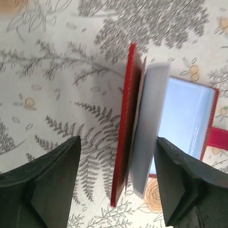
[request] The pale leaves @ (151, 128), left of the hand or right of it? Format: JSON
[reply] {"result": "right"}
